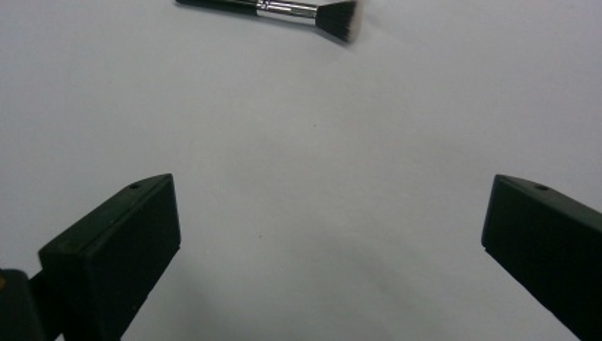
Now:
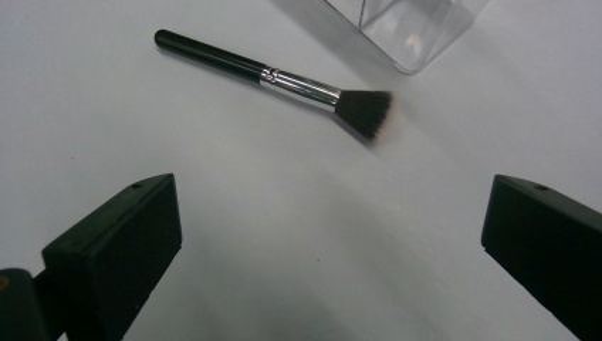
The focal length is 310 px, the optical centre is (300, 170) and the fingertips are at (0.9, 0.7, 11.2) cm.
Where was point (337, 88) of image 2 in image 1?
[314, 5]
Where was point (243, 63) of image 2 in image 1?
out of view
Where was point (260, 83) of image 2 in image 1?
[257, 13]
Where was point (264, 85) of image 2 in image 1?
[260, 15]
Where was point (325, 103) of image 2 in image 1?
[308, 17]
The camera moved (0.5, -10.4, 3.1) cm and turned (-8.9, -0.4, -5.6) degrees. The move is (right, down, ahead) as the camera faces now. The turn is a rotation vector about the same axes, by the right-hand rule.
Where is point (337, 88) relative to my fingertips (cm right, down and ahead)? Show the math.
In image 1: (314, 5)
Lens distortion: small
Corrected for the turn = (314, 5) rotated by (8.9, 0.4, 5.6) degrees = (338, -60)
Disparity in y = -60 - 88 = -148 px
Pixels from centre = -60 - 170 = -230 px
Depth = (focal length * move down - pixels from centre * move ahead) / disparity = (310 * (-10.4) - (-230) * 3.1) / (-148) = (-3224 - (-713)) / (-148) = -2511 / (-148) = 17.0 cm
Right of the camera = (x - centre x) * depth / focal length = (337 - 300) * 17.0 / 310 = 2.0 cm
Down from the camera = (y - centre y) * depth / focal length = (88 - 170) * 17.0 / 310 = -4.5 cm
From the fingertips = (right, down, depth) - fingertips = (2.0, -4.5, 17.0) - (0.9, 0.7, 11.2) = (1.1, -5.2, 5.8) cm
Between the fingers? no
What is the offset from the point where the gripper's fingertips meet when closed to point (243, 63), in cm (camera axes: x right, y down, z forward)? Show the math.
In image 1: out of view, so can't triangulate
Depth by eye: about 17.6 cm
Right of the camera = (x - centre x) * depth / focal length = (243 - 300) * 17.6 / 310 = -3.2 cm
Down from the camera = (y - centre y) * depth / focal length = (63 - 170) * 17.6 / 310 = -6.1 cm
From the fingertips = (right, down, depth) - fingertips = (-3.2, -6.1, 17.6) - (0.9, 0.7, 11.2) = (-4.1, -6.8, 6.4) cm
Between the fingers? no
